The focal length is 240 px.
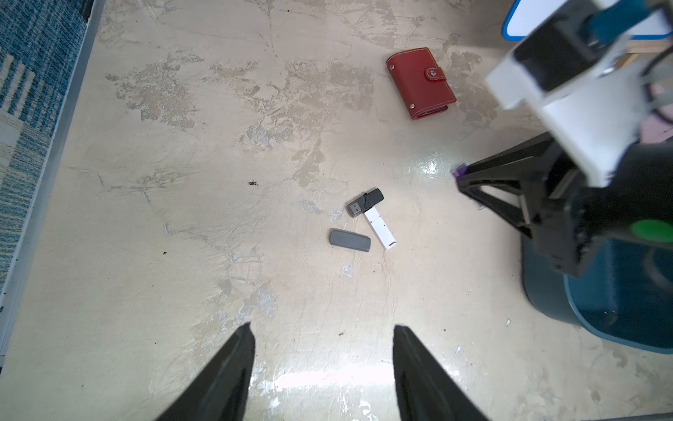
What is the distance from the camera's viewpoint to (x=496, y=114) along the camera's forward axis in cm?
39.6

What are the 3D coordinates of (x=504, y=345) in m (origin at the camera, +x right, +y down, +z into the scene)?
(0.230, 0.171, 0.307)

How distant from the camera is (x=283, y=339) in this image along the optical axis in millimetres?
279

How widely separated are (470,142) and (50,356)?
23.32 inches

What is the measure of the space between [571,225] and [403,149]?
24.0 cm

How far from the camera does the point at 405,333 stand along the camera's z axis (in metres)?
0.086

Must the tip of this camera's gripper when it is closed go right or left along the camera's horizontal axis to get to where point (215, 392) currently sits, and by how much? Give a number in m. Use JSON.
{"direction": "left", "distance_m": 0.031}

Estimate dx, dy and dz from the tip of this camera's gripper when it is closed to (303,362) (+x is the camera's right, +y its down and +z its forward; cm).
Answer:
(-3.0, 12.1, 18.0)

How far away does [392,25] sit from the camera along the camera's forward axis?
1.380 ft

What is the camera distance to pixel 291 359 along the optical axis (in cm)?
27.4

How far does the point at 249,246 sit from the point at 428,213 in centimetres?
25.0

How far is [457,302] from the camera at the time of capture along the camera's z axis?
1.028 feet

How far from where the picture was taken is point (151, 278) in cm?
27.9

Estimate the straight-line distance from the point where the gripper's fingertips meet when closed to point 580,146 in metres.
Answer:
0.161

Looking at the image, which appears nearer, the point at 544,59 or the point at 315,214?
the point at 544,59

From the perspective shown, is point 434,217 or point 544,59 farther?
point 434,217

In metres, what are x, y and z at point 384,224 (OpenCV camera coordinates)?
(0.077, 0.024, 0.320)

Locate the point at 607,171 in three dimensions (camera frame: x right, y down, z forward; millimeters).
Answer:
(149, -17, 125)

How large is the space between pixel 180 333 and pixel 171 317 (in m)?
0.020

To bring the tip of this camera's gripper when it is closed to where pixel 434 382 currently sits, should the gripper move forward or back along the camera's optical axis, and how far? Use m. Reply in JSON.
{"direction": "back", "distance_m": 0.030}

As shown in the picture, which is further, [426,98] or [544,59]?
[426,98]

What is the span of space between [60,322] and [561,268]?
18.53 inches

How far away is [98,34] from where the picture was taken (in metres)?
0.352

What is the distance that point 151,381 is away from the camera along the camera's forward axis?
0.254 meters

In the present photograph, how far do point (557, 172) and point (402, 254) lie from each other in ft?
0.625

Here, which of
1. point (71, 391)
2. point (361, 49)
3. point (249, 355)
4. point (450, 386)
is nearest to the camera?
point (450, 386)

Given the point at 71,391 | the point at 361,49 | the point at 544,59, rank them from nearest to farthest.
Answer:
the point at 544,59 < the point at 71,391 < the point at 361,49
